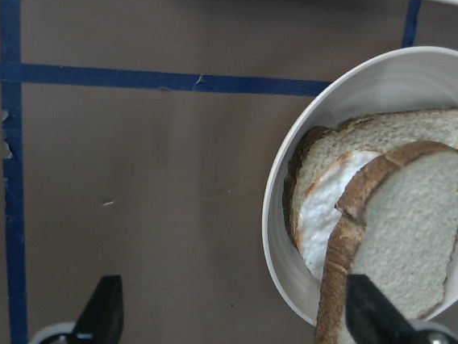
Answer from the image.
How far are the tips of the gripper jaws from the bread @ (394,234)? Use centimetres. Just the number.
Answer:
9.5
